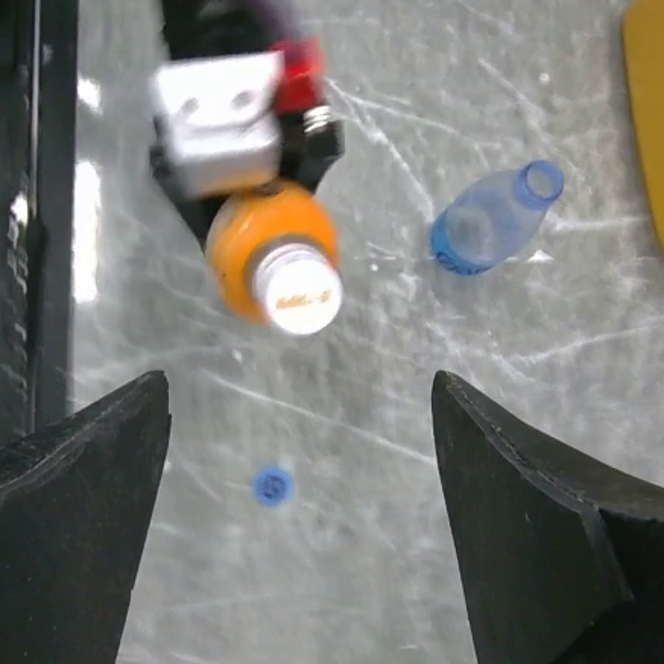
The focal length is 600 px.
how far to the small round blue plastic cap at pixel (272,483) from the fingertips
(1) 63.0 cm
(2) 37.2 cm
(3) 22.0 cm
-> 2
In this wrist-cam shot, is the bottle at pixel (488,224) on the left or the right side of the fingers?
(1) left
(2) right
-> 2
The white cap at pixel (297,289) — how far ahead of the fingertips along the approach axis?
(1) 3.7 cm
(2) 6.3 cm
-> 2
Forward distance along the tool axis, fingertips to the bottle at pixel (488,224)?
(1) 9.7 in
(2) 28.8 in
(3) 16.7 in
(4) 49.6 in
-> 1
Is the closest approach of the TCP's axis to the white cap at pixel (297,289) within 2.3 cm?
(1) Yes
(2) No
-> 2
